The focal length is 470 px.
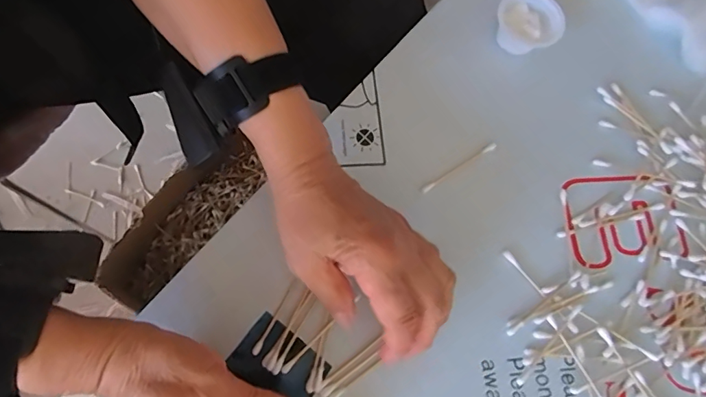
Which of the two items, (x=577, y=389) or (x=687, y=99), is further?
(x=687, y=99)

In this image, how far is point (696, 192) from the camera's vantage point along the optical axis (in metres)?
0.391

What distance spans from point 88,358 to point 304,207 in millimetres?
138

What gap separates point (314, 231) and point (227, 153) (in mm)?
555

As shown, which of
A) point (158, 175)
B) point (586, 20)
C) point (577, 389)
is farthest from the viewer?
point (158, 175)

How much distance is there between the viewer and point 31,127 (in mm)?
365

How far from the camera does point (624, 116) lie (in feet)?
1.336

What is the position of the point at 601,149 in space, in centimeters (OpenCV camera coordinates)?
(19.8, -4.1, 39.9)

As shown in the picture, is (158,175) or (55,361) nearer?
(55,361)

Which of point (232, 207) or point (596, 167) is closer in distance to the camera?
point (596, 167)

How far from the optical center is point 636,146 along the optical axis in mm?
401

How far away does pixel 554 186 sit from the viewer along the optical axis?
1.255 ft

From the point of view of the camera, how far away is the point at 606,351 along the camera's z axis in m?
0.354

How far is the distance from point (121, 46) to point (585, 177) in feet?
1.266

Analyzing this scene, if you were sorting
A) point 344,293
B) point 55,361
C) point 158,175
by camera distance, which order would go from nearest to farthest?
point 55,361
point 344,293
point 158,175

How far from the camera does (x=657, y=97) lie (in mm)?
416

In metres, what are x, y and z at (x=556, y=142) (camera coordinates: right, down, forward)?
(0.164, -0.047, 0.400)

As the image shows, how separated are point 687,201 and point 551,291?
0.139 metres

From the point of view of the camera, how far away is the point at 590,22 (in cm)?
43.7

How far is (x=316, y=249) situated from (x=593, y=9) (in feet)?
1.155

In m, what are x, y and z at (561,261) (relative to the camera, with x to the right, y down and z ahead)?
(0.153, 0.046, 0.369)

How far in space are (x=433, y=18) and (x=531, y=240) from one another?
217mm

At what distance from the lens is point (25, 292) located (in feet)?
0.793
